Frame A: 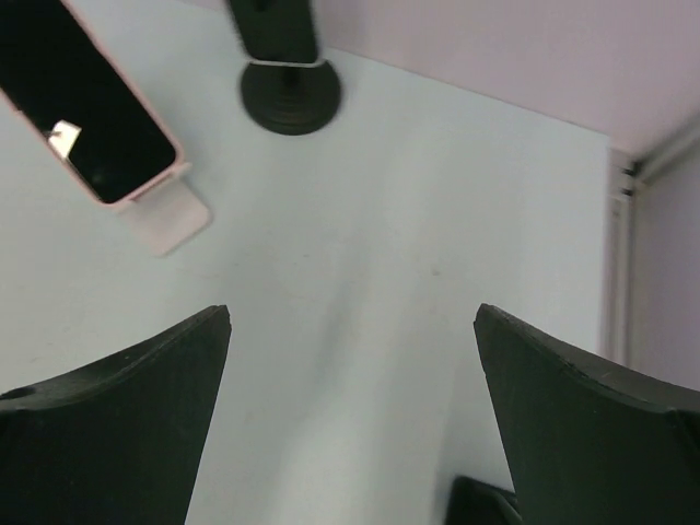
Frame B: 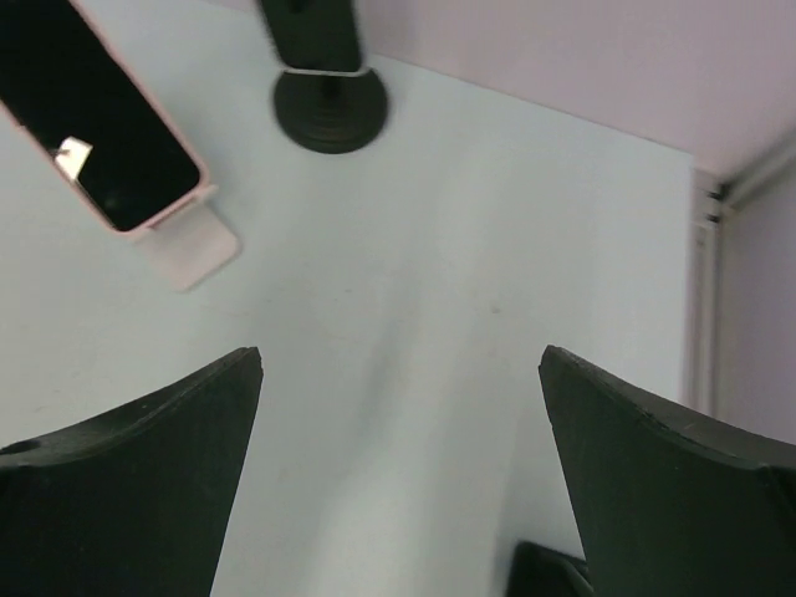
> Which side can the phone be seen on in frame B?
Left
